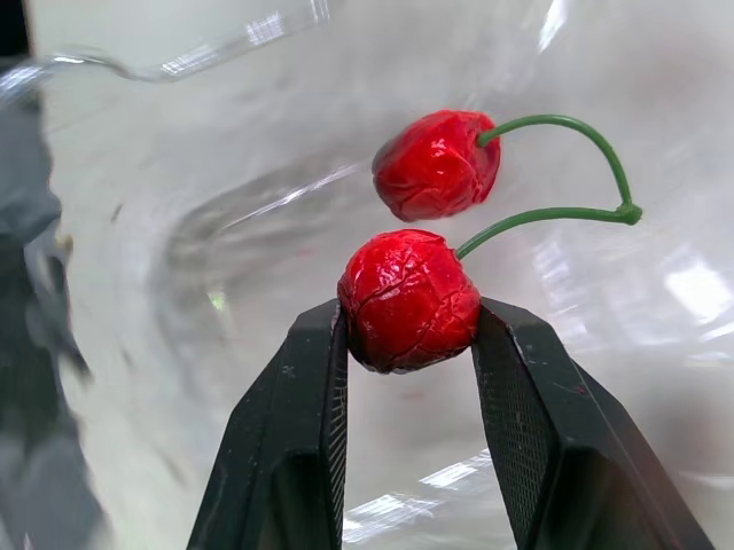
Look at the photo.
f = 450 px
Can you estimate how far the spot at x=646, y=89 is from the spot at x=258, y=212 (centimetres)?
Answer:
15.0 cm.
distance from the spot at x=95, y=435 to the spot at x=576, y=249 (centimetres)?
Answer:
18.6 cm.
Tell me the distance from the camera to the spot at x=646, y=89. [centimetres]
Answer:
16.3 cm.
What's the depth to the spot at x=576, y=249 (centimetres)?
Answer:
15.9 cm.
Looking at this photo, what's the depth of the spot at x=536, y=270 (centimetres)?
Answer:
16.0 cm.
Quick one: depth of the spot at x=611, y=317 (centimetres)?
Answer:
15.9 cm.
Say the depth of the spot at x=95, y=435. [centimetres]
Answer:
16.0 cm.
